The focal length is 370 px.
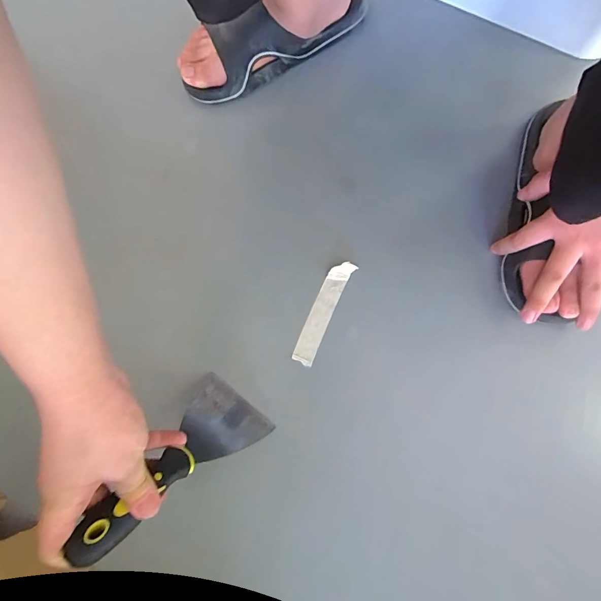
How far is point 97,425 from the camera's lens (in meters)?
0.245

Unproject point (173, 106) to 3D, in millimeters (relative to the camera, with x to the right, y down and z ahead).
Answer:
(-271, -414, 787)

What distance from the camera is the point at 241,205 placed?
54.8cm

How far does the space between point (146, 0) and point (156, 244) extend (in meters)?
0.523

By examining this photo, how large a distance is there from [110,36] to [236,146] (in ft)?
1.193

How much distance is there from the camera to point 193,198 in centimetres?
51.6

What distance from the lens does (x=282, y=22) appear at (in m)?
0.457

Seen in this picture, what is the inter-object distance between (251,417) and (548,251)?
1.195 ft

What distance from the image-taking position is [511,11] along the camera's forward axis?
508 millimetres

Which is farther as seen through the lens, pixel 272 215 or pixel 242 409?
pixel 272 215

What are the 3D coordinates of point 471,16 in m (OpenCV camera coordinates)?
(0.253, -0.419, 0.544)

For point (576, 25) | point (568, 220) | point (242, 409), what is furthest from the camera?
point (576, 25)

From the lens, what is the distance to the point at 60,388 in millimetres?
237

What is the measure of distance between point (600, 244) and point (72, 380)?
0.464m

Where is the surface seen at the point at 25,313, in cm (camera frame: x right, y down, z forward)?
(-16.1, 0.8, 21.5)

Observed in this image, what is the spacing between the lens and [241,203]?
1.797 ft

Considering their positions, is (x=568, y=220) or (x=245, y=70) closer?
(x=568, y=220)

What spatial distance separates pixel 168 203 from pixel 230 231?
0.092 m

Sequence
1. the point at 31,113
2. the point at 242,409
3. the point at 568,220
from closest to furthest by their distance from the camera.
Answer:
the point at 31,113, the point at 568,220, the point at 242,409

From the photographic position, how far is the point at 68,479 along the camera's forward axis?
0.814ft

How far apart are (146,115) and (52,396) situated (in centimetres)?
68.9

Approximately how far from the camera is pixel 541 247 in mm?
393

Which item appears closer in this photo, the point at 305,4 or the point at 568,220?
the point at 568,220
